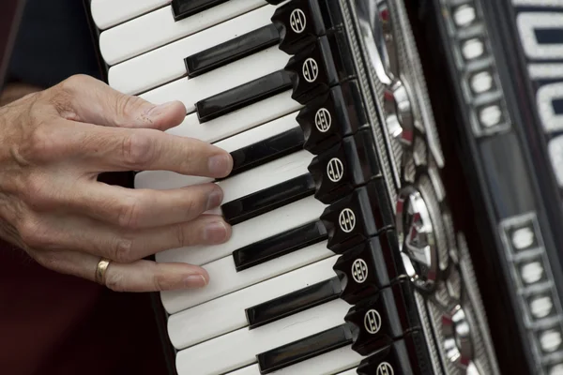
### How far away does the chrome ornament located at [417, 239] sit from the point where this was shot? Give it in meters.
0.704 metres

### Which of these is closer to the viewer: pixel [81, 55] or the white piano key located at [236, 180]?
The white piano key located at [236, 180]

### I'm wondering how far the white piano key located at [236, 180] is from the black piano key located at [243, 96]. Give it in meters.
0.056 metres

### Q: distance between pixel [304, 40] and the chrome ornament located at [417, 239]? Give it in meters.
0.146 metres

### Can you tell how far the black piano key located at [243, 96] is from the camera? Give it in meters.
0.774 metres

